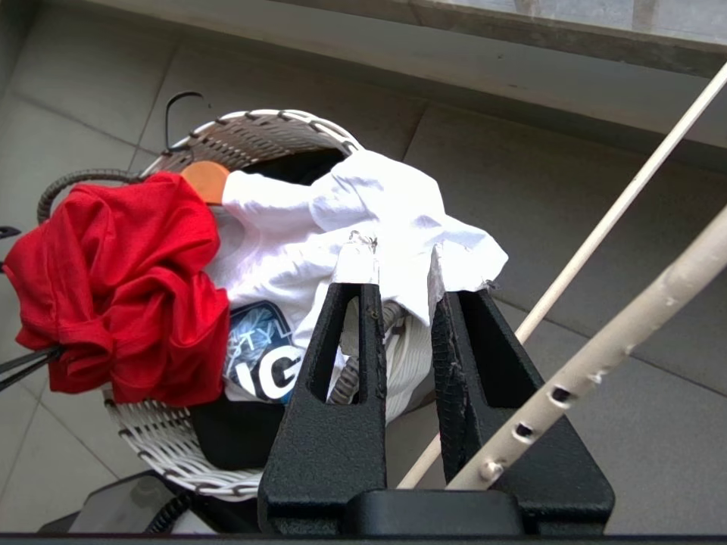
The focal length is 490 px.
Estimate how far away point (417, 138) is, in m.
0.749
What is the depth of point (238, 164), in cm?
52.3
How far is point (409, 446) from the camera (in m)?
0.672
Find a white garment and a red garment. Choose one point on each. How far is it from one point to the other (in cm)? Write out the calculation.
White garment: pixel (287, 225), depth: about 39.7 cm
Red garment: pixel (122, 301), depth: about 40.0 cm
Offset in the image plane: about 14.9 cm
Depth offset = 40.0 - 39.7 = 0.3 cm
Distance = sqrt(offset in the image plane^2 + depth offset^2) = sqrt(14.9^2 + 0.3^2) = 14.9 cm
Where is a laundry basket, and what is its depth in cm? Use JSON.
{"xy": [260, 135], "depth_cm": 48.0}
